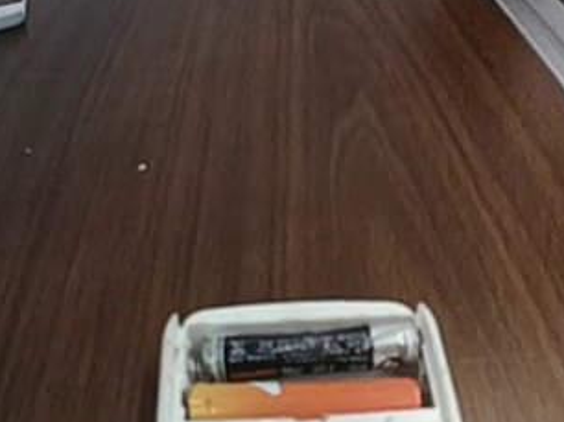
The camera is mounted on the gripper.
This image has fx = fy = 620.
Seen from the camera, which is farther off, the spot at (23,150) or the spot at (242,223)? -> the spot at (23,150)
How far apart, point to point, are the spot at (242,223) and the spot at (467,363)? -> approximately 2.7 inches
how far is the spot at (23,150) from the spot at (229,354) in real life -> approximately 4.6 inches
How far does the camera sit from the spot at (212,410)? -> approximately 4.1 inches
